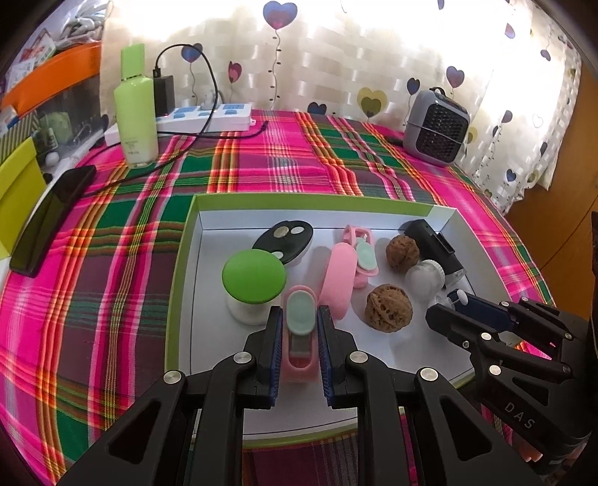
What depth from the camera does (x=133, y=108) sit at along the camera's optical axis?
158 millimetres

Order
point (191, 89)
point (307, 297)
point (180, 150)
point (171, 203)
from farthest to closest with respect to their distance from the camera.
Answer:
1. point (191, 89)
2. point (180, 150)
3. point (171, 203)
4. point (307, 297)

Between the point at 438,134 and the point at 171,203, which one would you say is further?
the point at 438,134

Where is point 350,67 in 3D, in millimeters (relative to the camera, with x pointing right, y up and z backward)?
(107, 389, -355)

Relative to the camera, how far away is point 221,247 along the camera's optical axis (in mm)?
159

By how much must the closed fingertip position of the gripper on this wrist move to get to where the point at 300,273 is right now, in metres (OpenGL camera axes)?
(0.001, 0.022, -0.026)

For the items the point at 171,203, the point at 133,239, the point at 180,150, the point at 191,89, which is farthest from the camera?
the point at 191,89

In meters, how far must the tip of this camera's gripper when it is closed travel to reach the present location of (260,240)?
0.06

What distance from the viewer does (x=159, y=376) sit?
9.9 cm

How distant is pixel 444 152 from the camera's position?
0.32 m

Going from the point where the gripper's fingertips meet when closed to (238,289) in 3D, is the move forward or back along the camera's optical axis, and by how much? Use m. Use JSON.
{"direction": "back", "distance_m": 0.022}

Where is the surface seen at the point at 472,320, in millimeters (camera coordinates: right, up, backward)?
(105, -40, -106)

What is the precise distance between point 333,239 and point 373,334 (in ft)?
0.26

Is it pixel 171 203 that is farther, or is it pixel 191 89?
pixel 191 89

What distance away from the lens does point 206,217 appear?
6.17 inches

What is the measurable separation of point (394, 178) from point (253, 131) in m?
0.21

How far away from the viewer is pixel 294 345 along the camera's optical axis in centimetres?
10.6

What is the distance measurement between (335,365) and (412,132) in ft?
1.27

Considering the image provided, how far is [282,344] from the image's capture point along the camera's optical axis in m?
0.10

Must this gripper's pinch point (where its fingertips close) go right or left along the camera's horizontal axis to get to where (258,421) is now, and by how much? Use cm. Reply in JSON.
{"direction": "left", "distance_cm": 2.1}

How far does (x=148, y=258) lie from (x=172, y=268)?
25mm

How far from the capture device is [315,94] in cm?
39.0

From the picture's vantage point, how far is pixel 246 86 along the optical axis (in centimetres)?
35.5

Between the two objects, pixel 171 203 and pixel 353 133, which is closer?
pixel 171 203

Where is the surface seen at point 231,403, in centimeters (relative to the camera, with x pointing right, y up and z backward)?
(-2.0, -4.4, -5.5)

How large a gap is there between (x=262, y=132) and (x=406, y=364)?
13.09 inches

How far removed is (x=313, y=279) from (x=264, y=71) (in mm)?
418
